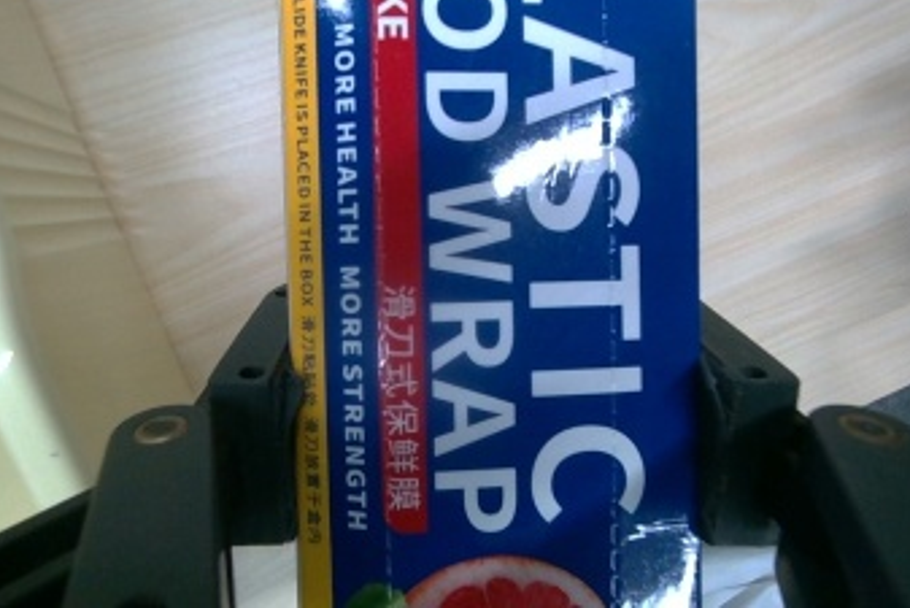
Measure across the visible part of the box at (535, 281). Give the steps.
Physical size ≈ 5.5 cm
Endpoints: (289, 284), (697, 280)
Size in pixels = sqrt((697 - 289)^2 + (284 - 280)^2) = 408 px
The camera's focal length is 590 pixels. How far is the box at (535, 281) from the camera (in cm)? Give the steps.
Depth = focal length * physical size / size in pixels = 590 * 5.5 / 408 = 8.0 cm
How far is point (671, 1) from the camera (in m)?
0.08
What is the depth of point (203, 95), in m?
0.26
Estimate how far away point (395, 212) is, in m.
0.08
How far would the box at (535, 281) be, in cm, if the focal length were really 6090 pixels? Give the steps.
Depth = focal length * physical size / size in pixels = 6090 * 5.5 / 408 = 82.1 cm
